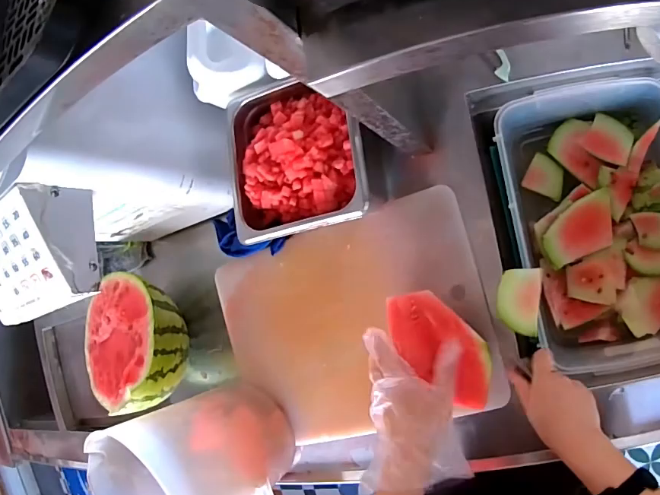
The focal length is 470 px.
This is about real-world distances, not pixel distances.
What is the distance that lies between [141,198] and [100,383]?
33.3 centimetres

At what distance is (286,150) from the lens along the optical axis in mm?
480

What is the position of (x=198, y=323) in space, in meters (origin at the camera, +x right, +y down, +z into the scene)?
(-0.227, 0.121, 0.765)

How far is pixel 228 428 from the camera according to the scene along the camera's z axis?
58.6 cm

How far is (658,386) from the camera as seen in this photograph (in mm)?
445

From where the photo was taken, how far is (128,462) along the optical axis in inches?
21.30

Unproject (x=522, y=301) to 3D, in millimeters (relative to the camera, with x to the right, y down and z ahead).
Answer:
(226, 63, 515)

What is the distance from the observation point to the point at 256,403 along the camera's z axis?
2.058 feet

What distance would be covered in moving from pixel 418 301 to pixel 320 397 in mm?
225

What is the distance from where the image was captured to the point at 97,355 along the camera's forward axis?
2.237 ft

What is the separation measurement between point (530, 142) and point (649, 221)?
0.225 metres

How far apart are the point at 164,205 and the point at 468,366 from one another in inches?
16.85

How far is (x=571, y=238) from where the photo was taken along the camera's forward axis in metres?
0.587

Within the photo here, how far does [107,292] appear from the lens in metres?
0.680

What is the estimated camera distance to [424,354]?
1.612 feet

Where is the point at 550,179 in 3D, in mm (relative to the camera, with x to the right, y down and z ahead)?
(324, -108, 639)
